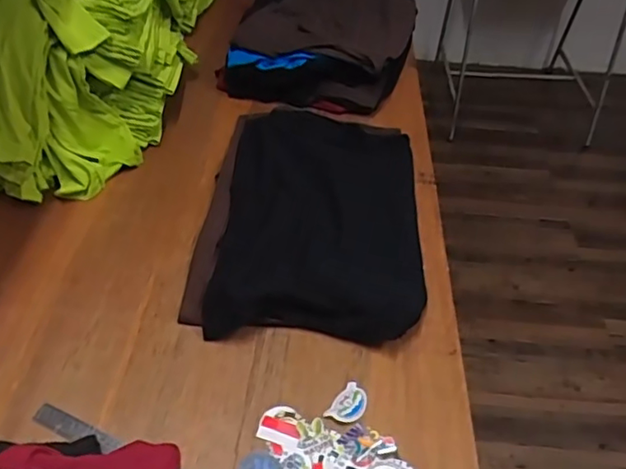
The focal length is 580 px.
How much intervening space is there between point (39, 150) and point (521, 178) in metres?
2.041

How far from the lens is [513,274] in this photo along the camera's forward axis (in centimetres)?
207.9

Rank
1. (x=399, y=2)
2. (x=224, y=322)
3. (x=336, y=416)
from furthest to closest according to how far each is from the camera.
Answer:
(x=399, y=2)
(x=224, y=322)
(x=336, y=416)

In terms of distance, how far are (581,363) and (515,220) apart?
634 mm

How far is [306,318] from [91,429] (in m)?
0.322

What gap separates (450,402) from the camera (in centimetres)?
81.2

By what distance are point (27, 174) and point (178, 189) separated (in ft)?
0.826

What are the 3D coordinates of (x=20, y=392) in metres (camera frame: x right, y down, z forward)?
(-0.394, 0.212, 0.785)

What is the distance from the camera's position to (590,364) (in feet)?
6.123

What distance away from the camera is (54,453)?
2.220 ft

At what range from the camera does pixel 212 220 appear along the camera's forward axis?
3.377 feet

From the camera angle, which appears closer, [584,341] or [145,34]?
[145,34]

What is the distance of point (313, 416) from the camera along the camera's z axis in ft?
2.608

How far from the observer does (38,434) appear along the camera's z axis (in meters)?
0.738

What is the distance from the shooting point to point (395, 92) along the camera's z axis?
4.329 feet

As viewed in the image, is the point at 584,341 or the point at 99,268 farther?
the point at 584,341

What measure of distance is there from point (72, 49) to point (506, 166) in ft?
6.498

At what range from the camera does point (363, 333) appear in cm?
86.2

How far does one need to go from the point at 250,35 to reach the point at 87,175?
0.450 m

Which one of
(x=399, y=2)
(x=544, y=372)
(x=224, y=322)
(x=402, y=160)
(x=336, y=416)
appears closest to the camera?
(x=336, y=416)

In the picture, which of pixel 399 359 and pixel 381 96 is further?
pixel 381 96

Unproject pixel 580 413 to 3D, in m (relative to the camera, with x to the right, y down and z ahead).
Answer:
(0.789, 0.529, 1.729)

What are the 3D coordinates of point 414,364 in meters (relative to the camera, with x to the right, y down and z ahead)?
(0.146, 0.188, 0.842)
